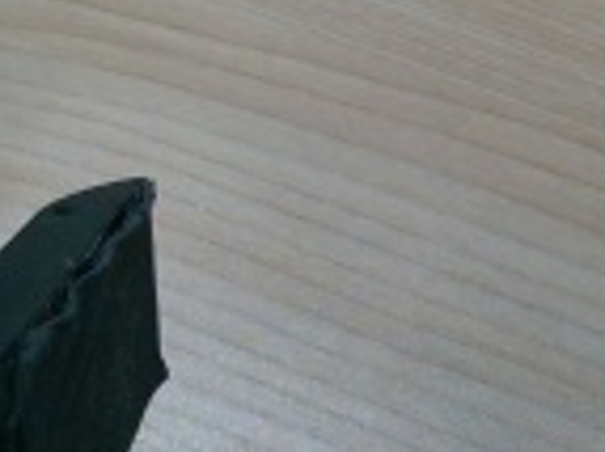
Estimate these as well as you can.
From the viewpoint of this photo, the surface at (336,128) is 180 mm away.
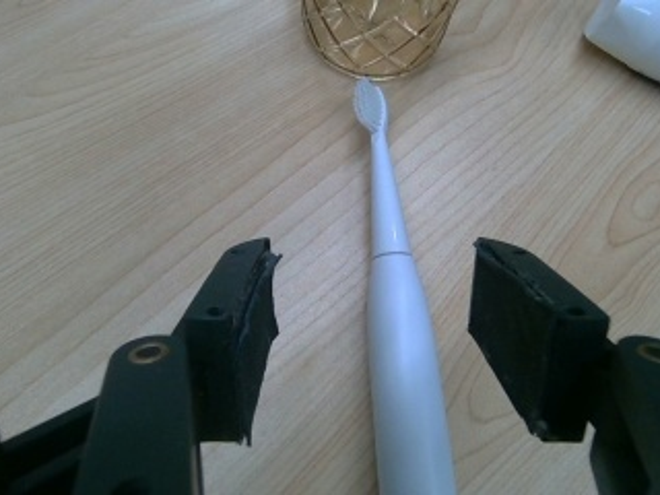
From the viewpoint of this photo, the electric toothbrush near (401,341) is 156 mm away.
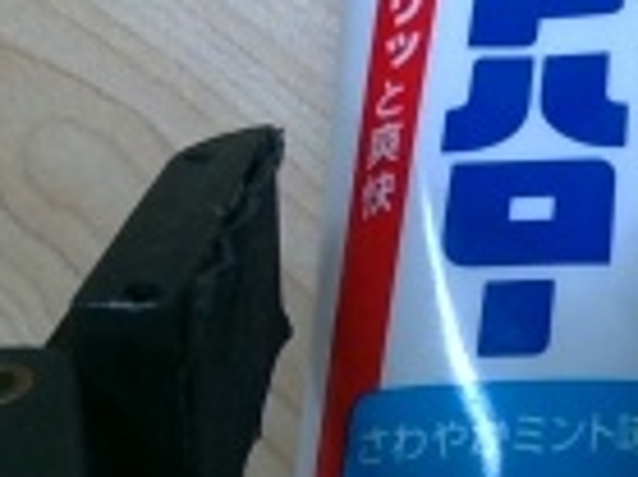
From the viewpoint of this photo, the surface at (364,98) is 127 mm away.
